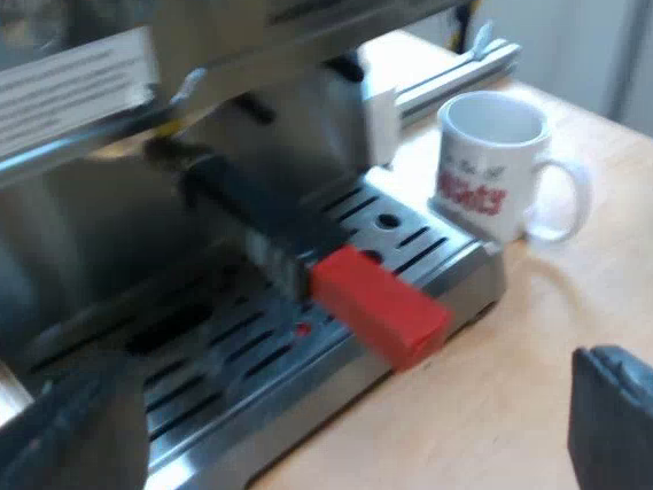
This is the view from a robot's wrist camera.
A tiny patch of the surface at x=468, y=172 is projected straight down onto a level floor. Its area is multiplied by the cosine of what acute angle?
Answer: 88°.
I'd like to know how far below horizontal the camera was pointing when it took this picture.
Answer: 40°.
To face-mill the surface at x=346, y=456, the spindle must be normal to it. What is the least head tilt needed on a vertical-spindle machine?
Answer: 0°.
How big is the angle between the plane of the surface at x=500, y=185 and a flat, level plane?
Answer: 90°.
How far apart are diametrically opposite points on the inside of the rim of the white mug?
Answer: 7.6 centimetres.
